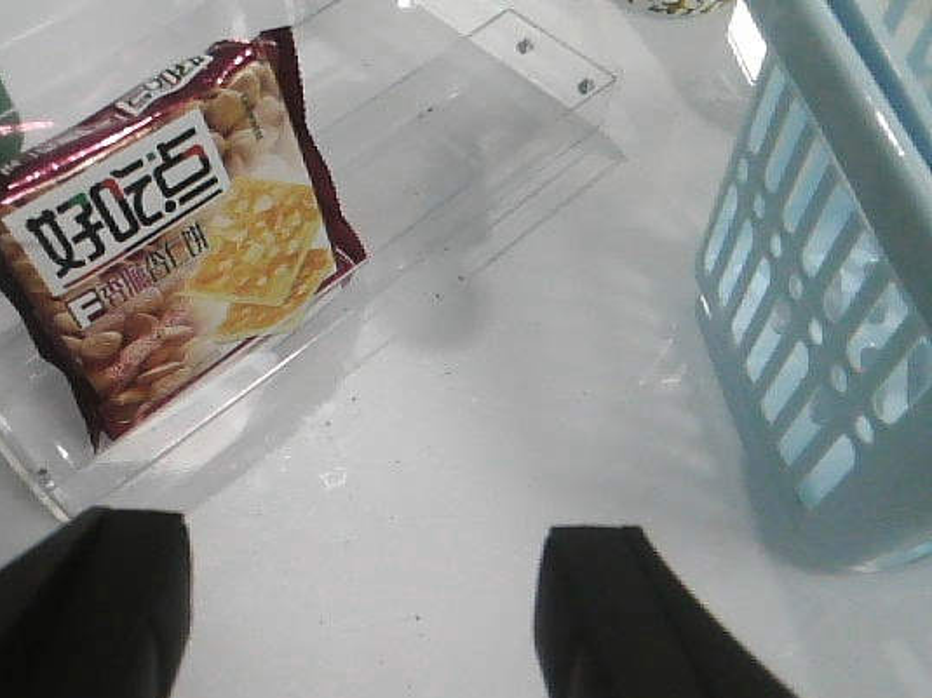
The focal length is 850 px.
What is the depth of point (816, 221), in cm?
28.6
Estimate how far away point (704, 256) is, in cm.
39.1
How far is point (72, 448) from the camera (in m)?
0.377
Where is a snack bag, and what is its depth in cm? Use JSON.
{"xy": [171, 234], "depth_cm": 32.4}
